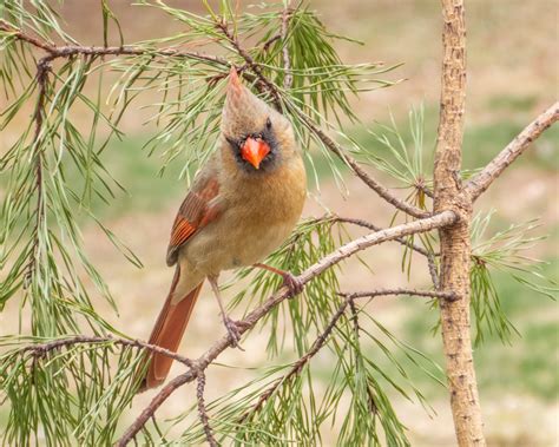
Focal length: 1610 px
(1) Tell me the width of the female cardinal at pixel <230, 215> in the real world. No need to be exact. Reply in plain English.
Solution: For the female cardinal at pixel <230, 215>, the width is 72 millimeters.
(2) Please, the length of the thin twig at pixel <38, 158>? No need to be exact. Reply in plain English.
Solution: Judging from the image, the thin twig at pixel <38, 158> is about 121 millimeters long.
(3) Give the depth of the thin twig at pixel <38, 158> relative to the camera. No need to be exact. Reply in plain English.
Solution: The thin twig at pixel <38, 158> has a depth from the camera of 907 millimeters.
